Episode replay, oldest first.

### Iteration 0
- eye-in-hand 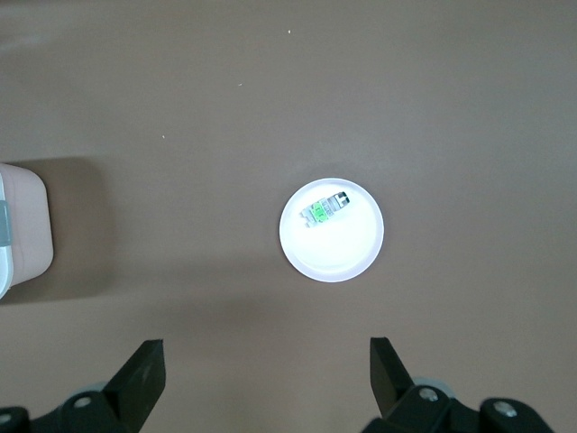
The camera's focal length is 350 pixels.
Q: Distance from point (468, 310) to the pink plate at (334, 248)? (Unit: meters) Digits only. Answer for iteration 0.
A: 0.276
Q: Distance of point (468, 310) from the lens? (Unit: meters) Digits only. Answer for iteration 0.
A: 0.640

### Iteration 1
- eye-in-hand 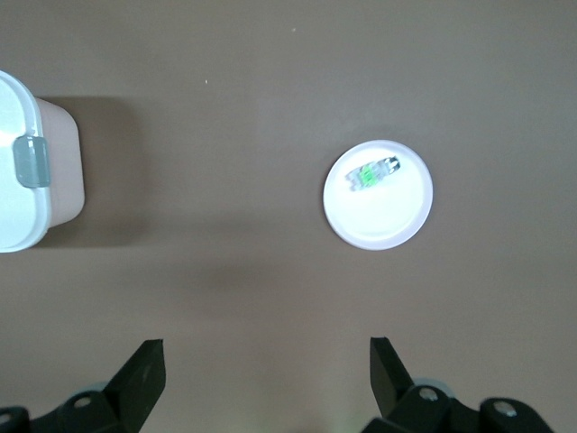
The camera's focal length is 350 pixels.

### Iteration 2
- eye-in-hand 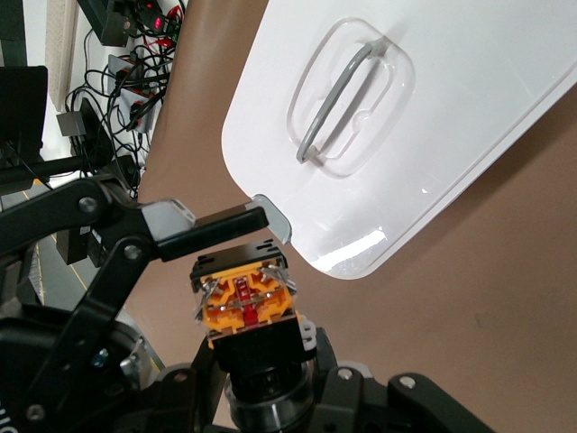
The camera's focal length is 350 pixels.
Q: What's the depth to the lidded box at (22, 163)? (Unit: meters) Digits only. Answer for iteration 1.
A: 0.441
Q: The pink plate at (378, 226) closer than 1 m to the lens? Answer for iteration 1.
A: Yes.
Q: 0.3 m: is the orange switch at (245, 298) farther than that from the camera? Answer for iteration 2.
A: No.
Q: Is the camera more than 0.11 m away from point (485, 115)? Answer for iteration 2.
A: Yes.
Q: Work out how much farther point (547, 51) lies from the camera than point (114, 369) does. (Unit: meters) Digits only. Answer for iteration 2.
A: 0.086
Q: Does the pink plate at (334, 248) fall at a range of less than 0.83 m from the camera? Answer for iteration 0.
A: Yes.
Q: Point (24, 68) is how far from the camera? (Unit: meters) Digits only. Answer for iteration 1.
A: 0.574
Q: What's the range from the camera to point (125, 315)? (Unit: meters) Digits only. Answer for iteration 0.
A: 0.640
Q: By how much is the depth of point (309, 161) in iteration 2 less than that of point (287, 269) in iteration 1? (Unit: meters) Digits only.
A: 0.284
